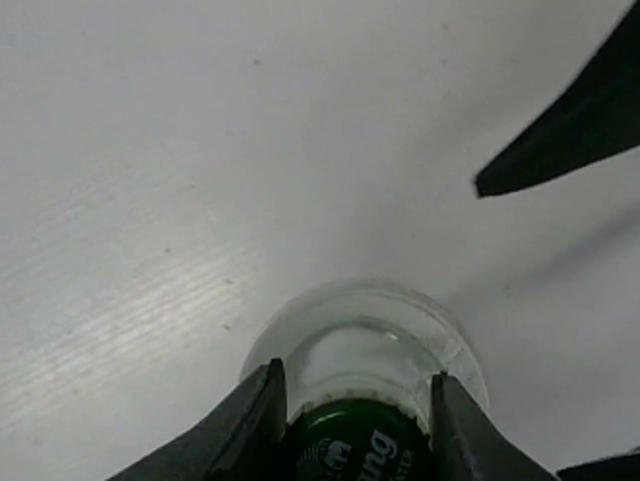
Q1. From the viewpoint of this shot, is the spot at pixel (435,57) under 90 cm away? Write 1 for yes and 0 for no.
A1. 1

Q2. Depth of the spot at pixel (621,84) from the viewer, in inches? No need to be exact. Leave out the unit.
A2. 7

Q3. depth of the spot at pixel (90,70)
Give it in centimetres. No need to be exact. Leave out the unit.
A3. 42

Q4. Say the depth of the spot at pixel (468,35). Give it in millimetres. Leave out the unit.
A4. 421

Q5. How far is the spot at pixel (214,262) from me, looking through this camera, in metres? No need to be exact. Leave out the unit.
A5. 0.40

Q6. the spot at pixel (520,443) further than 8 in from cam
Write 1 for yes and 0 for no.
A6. 1

